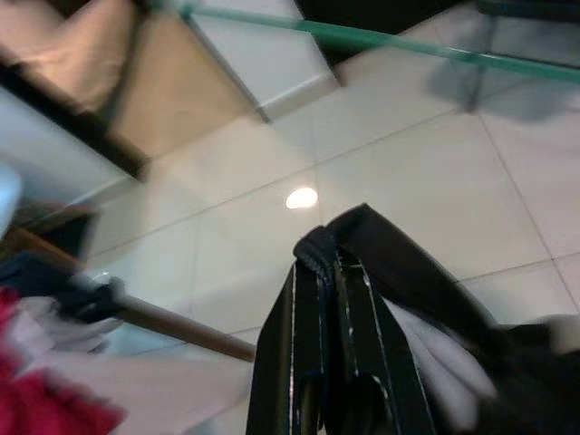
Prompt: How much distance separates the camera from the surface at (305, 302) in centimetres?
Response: It's 7.9 cm away.

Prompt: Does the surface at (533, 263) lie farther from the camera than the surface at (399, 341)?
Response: Yes.

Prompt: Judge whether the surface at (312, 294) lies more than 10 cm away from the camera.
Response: No.

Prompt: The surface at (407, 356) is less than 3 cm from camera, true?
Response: No.

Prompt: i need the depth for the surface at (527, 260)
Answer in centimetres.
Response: The surface at (527, 260) sits about 84.5 cm away.

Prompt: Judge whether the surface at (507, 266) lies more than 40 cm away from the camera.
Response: Yes.

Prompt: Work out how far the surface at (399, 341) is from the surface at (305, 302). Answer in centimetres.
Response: ~2.0 cm

